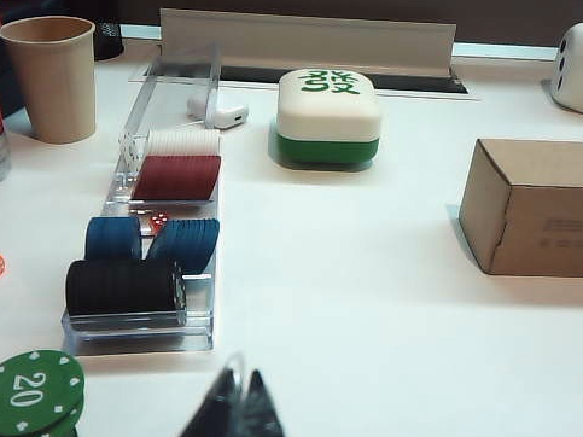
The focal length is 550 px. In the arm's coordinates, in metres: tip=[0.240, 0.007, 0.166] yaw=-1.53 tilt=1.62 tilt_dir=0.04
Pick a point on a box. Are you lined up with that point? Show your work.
Box: at (552, 208)
Where the gripper would land if lowered vertically: below the image
Error right in the image ≈ 0.165 m
Error up in the image ≈ 0.221 m
Image right, in the arm's axes = (cos(yaw), sin(yaw)) = (cos(-1.53), sin(-1.53)) = (0.041, -0.999)
Image up, in the arm's axes = (-sin(yaw), cos(yaw)) = (0.999, 0.041)
Move = error right × image right + error up × image up = 0.165 × (0.041, -0.999) + 0.221 × (0.999, 0.041) = (0.228, -0.156) m
New position = tip + move = (0.240, 0.007) + (0.228, -0.156) = (0.468, -0.149) m
Length of the move = √(0.228² + (-0.156)²) = 0.276 m
Lined up (within 0.02 m)? 0.276 ≥ 0.02, so no
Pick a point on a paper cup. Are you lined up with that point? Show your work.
Paper cup: at (50, 47)
Where the gripper would land if lowered vertically: below the image
Error right in the image ≈ -0.184 m
Error up in the image ≈ 0.362 m
Image right, in the arm's axes = (cos(yaw), sin(yaw)) = (cos(-1.53), sin(-1.53)) = (0.041, -0.999)
Image up, in the arm's axes = (-sin(yaw), cos(yaw)) = (0.999, 0.041)
Move = error right × image right + error up × image up = -0.184 × (0.041, -0.999) + 0.362 × (0.999, 0.041) = (0.354, 0.199) m
New position = tip + move = (0.240, 0.007) + (0.354, 0.199) = (0.594, 0.206) m
Length of the move = √(0.354² + 0.199²) = 0.406 m
Lined up (within 0.02 m)? 0.406 ≥ 0.02, so no
